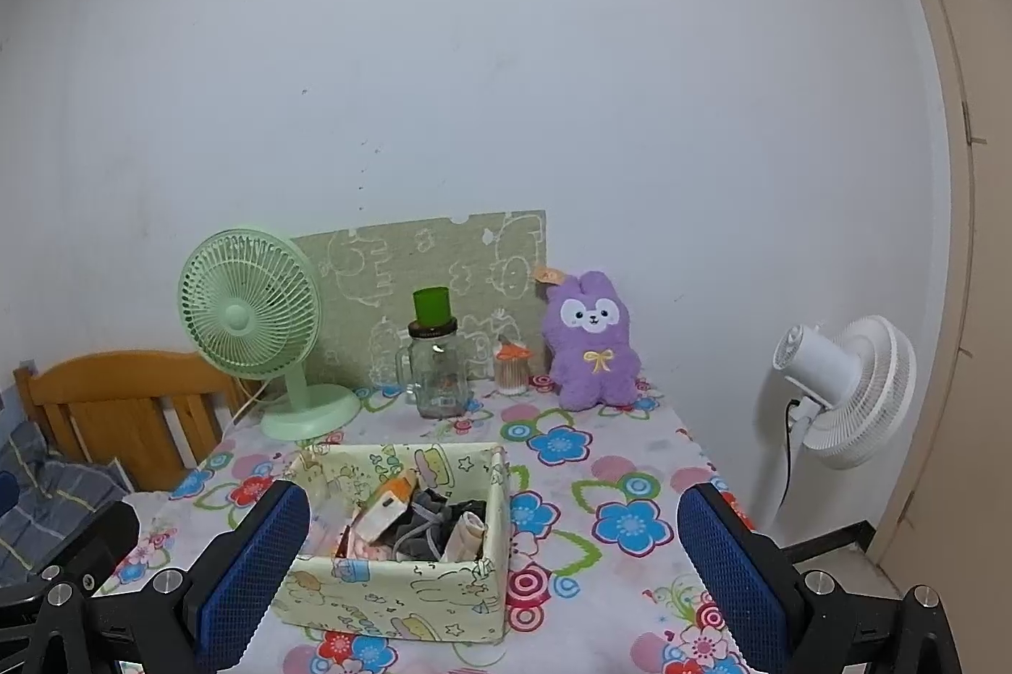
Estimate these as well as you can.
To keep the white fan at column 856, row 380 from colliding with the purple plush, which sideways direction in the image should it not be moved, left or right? left
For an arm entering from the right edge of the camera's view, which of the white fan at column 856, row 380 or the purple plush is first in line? the white fan
